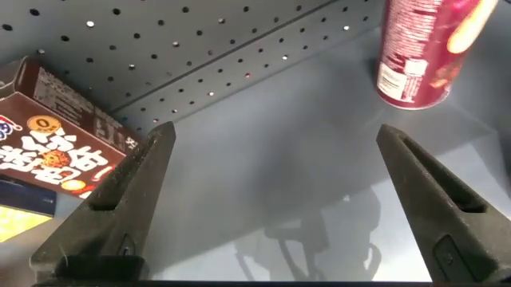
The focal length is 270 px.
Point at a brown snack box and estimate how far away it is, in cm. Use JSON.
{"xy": [66, 143], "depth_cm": 22.0}
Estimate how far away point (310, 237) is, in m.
0.22
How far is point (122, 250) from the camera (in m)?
0.08
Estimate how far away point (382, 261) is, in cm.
19.9
